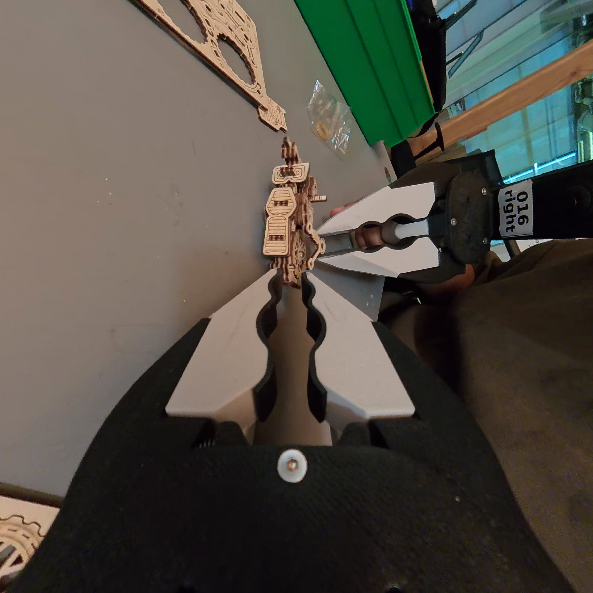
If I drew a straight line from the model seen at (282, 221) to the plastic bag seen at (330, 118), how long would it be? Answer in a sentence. Measured in 3D, the distance from the model seen at (282, 221) to the plastic bag seen at (330, 118) is 21.3 cm.
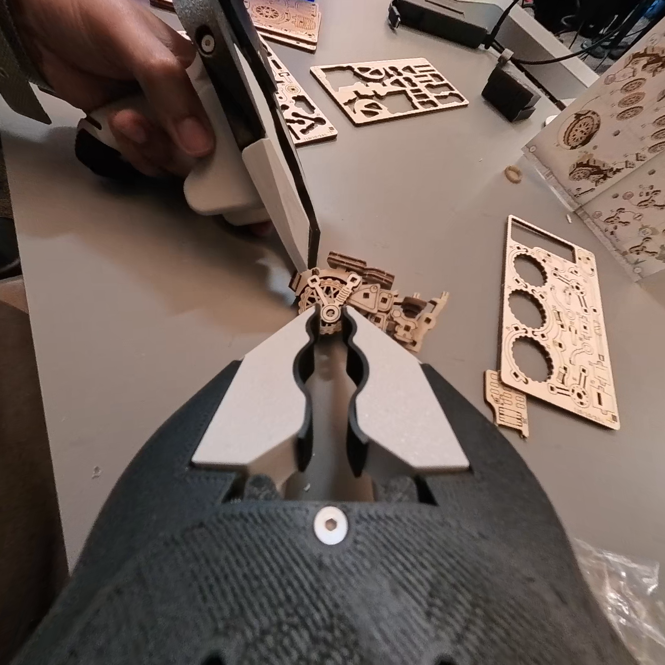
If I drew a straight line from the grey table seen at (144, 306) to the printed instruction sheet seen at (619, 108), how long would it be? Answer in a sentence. Measured in 3D, the distance from the grey table seen at (144, 306) to the printed instruction sheet seen at (619, 108) is 40.4 cm.
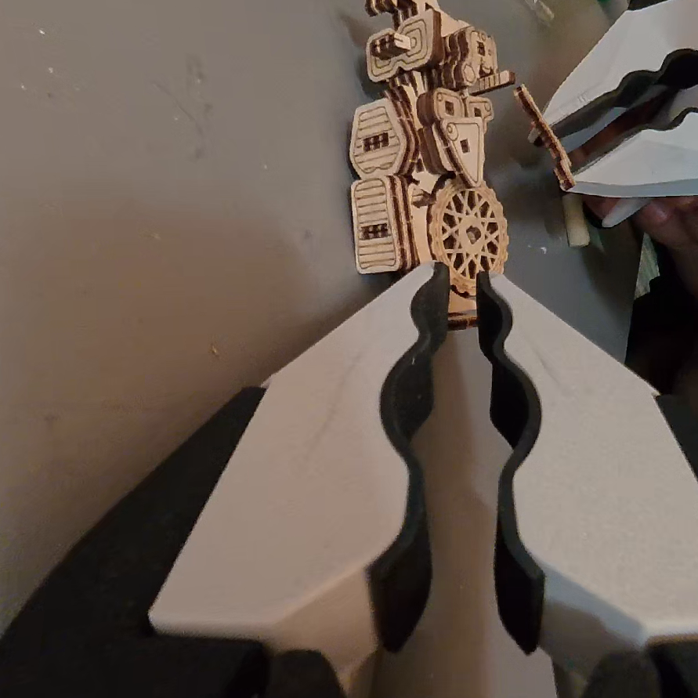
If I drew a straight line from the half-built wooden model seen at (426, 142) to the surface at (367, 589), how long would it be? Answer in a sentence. Measured in 3D, the distance from the half-built wooden model seen at (426, 142) to the surface at (367, 589) is 11.4 cm.
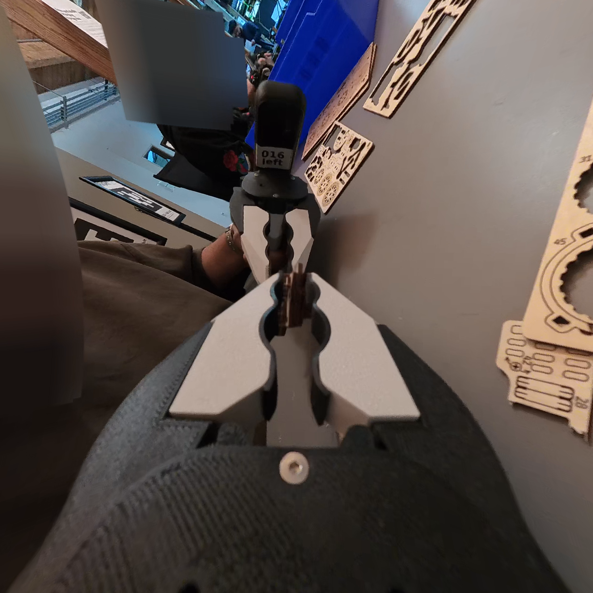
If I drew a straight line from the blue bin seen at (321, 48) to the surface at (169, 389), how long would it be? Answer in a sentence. Measured in 3D, the distance from the blue bin seen at (321, 48) to the surface at (169, 389) is 51.2 cm.
